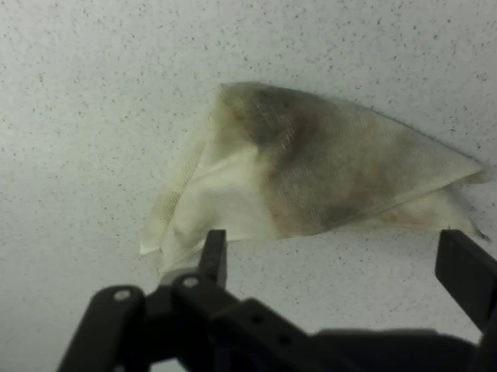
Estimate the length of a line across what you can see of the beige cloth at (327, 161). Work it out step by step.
Actual size: about 20.1 cm
Edges: (168, 181), (445, 147)
Size in the image = sqrt((445 - 168)^2 + (181 - 147)^2) = 279 px
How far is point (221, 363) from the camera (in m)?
0.098
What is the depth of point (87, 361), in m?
0.085
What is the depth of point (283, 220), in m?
0.272
